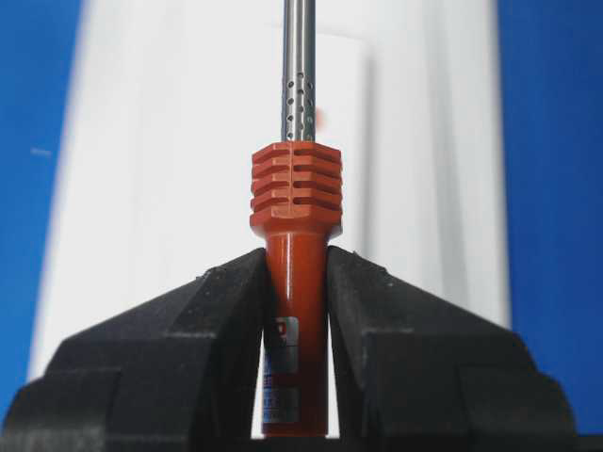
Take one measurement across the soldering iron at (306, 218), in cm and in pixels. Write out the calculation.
True size ≈ 2.3 cm
Edges: (250, 218), (340, 218)
Size in the image = 340 - 250 = 90 px
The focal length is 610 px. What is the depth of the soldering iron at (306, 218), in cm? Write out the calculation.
Depth = focal length × true size / size in the image = 610 × 2.3 / 90 = 15.6 cm
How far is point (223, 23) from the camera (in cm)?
32.7
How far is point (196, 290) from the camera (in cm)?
11.0
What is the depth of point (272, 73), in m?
0.32
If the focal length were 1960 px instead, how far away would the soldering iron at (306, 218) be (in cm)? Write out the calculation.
Depth = focal length × true size / size in the image = 1960 × 2.3 / 90 = 50.1 cm
